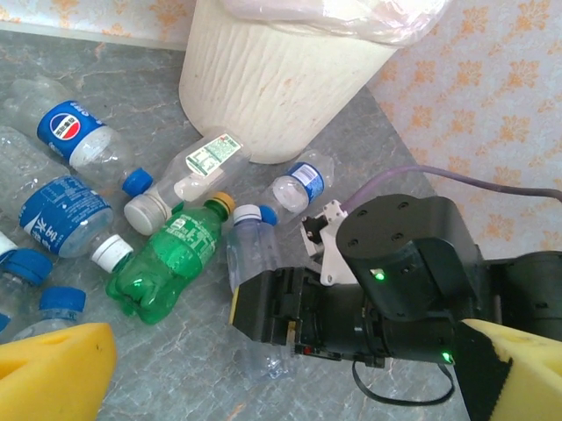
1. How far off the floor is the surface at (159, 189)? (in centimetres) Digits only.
4.3
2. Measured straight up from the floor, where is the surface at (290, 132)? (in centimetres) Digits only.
7.7
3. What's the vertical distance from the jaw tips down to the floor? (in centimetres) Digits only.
27.3
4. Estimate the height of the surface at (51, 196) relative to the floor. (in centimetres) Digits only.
6.3
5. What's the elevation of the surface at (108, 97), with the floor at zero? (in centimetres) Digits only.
0.0
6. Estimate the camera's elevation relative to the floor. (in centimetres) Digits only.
36.0
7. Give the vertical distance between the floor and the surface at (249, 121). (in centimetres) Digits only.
7.5
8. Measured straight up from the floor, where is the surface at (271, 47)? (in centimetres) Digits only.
17.9
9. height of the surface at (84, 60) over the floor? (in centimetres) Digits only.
0.0
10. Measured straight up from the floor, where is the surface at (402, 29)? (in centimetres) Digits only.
25.7
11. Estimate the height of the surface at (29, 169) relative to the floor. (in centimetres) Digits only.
6.0
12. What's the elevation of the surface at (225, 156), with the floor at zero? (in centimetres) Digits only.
6.0
